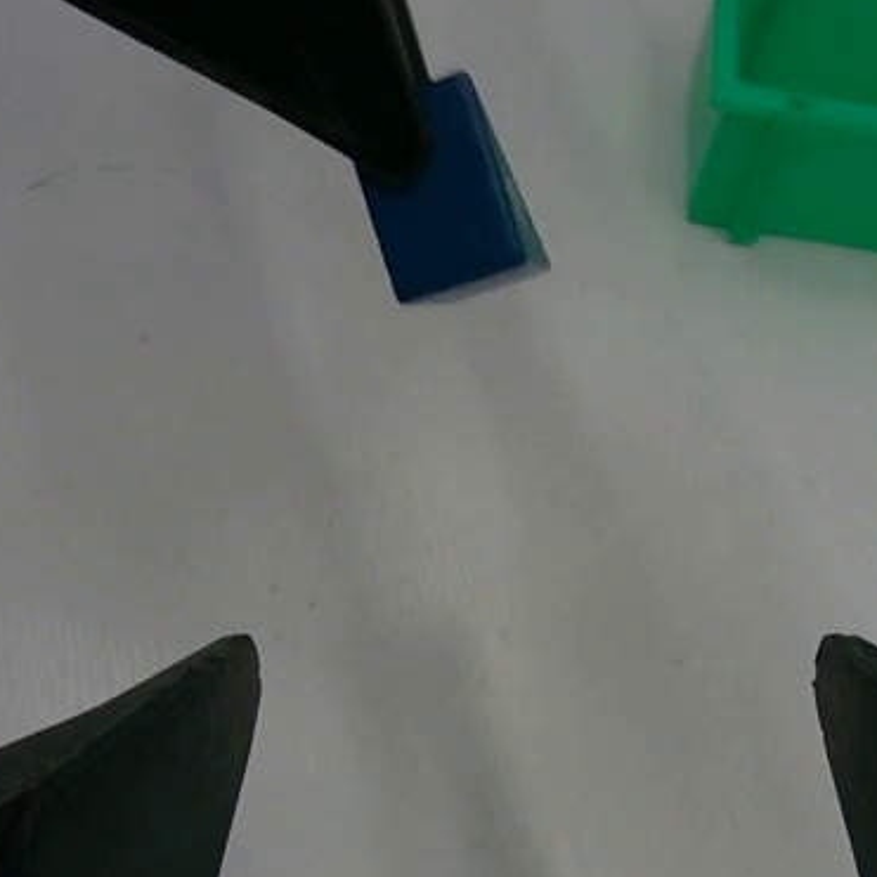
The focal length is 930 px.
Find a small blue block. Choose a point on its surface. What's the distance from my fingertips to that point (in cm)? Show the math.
Where the fingertips would meet: at (542, 635), depth ≈ 14.9 cm
Small blue block: at (455, 230), depth ≈ 20.6 cm
Ahead = object depth − fingertip depth = 20.6 − 14.9 = 5.7 cm
Right of the fingertips ≈ -2.0 cm
Down from the fingertips ≈ -8.3 cm
Straight-line distance = √(ahead² + right² + down²) = √(5.7² + (-2.0)² + (-8.3)²) = 10.3 cm
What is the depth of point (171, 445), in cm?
35.1
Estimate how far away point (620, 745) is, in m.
0.32
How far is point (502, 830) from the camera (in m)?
0.30
